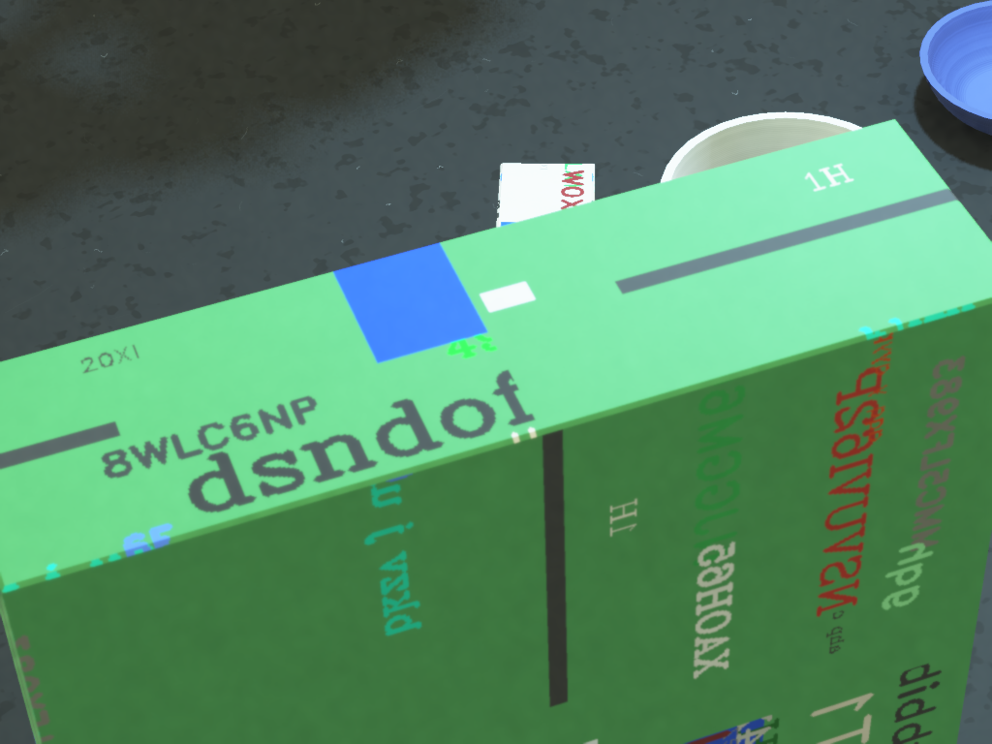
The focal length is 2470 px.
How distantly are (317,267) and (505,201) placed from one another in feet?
0.39

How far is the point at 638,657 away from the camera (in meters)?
0.50

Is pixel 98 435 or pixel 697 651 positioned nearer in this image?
pixel 98 435

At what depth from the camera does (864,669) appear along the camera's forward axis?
53.3 cm

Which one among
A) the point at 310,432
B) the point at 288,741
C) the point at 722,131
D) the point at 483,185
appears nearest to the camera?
the point at 310,432

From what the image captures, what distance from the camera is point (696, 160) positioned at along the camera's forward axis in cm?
81.0

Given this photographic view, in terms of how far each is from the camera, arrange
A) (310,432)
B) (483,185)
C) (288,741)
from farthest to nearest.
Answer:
(483,185), (288,741), (310,432)

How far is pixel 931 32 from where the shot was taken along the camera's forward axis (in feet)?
3.16

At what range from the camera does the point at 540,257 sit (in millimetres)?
478

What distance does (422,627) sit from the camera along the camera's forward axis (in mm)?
469

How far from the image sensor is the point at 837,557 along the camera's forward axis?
50.2 centimetres

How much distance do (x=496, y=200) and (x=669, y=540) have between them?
0.47 m

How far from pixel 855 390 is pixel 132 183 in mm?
529

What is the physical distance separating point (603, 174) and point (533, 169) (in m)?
0.12

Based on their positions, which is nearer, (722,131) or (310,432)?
(310,432)

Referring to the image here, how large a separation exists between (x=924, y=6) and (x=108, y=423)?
63.6cm

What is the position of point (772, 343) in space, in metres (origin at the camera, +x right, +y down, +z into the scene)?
(0.051, -0.005, 0.459)

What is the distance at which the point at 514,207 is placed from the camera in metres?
0.81

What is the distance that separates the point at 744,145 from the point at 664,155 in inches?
5.22

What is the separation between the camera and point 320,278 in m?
0.47

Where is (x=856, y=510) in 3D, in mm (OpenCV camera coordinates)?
(72, 28, 494)

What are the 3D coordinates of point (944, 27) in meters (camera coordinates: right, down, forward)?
(0.175, -0.135, 0.967)
